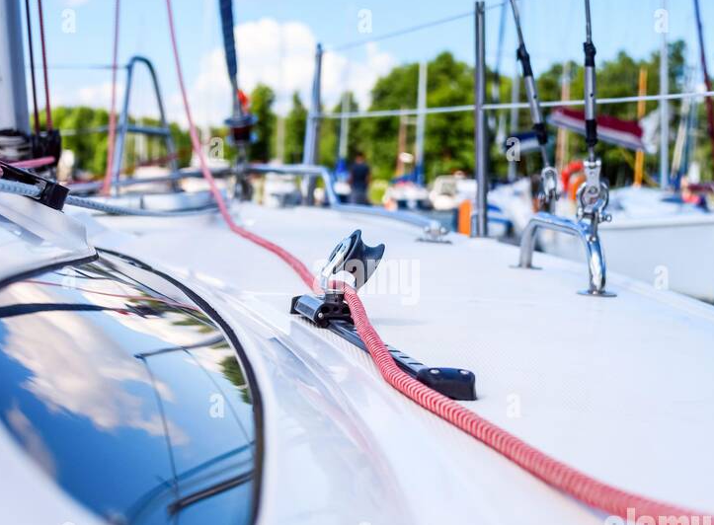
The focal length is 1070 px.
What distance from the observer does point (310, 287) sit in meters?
2.54

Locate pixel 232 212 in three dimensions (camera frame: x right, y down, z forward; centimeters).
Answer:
(-58, -23, 499)

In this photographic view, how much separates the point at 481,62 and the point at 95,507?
4.03m

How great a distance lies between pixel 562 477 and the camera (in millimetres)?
1131

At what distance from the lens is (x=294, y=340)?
6.09ft

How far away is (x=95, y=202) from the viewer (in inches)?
118

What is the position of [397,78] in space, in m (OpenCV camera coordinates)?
(1.86, -8.43, 49.50)

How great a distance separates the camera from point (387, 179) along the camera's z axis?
4370 centimetres

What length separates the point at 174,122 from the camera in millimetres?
45108

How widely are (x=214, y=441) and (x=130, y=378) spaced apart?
13 centimetres

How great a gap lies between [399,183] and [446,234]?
2086 cm

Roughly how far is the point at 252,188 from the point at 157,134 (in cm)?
61

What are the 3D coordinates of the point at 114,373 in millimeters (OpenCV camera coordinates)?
(-258, 118, 1128)

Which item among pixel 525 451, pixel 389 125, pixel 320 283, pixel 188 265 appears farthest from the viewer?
pixel 389 125

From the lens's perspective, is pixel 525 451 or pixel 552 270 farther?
pixel 552 270

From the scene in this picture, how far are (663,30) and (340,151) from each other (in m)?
17.9

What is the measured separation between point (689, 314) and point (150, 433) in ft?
6.05

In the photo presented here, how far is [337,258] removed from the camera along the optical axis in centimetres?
205

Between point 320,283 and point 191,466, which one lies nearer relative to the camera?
point 191,466

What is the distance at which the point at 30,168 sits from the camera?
9.34 feet

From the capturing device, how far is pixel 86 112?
5304 centimetres

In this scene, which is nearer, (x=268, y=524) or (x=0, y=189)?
(x=268, y=524)

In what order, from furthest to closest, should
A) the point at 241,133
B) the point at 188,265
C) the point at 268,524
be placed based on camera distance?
the point at 241,133, the point at 188,265, the point at 268,524
